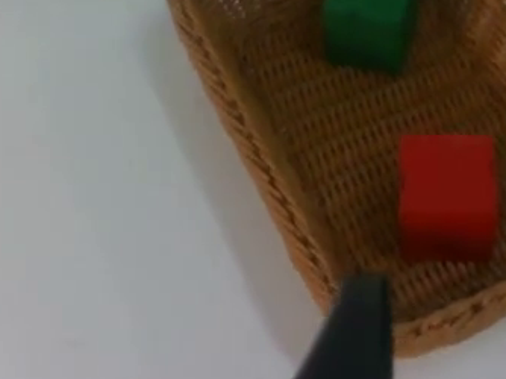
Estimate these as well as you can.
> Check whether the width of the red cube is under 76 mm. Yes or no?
yes
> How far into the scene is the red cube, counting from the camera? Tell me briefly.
In camera coordinates, the red cube has a depth of 465 mm.
